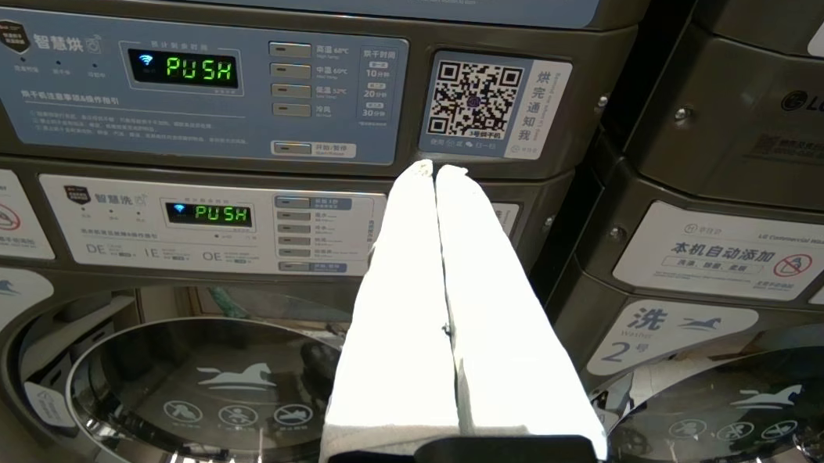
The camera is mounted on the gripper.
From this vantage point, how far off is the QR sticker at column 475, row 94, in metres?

0.380 m

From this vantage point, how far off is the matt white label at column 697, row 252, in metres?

0.496 m

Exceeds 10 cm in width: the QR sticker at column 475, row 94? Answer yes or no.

no

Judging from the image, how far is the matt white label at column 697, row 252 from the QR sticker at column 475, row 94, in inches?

11.3 in

